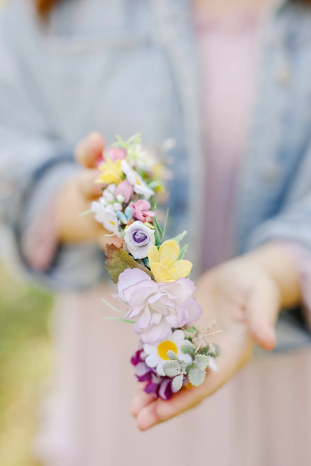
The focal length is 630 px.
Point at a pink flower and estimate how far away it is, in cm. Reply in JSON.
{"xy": [156, 304], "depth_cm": 34.9}
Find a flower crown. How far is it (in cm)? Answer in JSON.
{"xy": [150, 270], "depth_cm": 35.6}
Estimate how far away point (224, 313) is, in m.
0.456
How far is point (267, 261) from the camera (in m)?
0.493
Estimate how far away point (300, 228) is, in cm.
51.6
